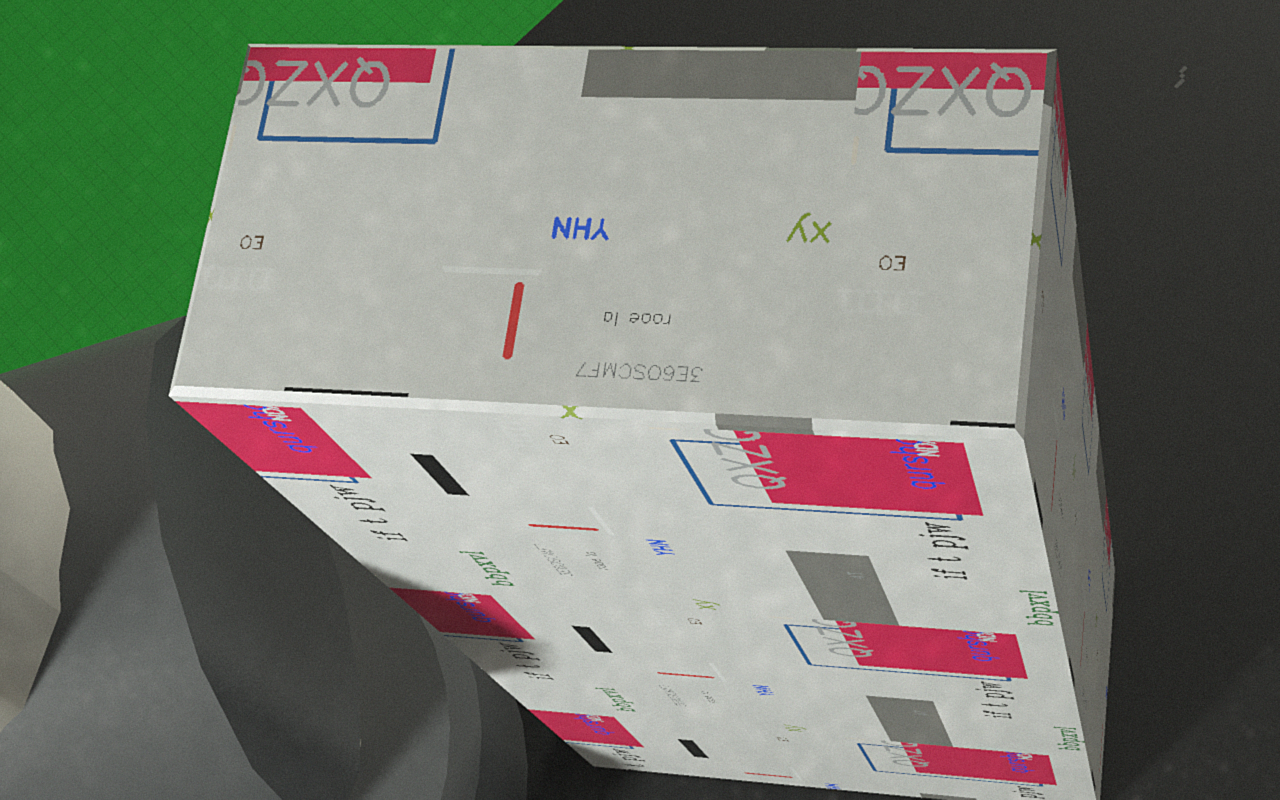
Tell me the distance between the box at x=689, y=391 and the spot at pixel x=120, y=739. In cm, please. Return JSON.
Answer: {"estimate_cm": 9.6}
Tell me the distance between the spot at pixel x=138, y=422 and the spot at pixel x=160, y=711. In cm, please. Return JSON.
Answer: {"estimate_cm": 3.5}
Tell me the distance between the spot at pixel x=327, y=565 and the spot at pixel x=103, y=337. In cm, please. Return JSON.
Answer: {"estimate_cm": 98.2}
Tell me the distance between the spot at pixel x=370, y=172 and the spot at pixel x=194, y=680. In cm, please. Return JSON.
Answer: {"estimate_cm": 7.1}
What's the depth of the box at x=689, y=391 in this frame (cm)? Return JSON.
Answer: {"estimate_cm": 20.8}
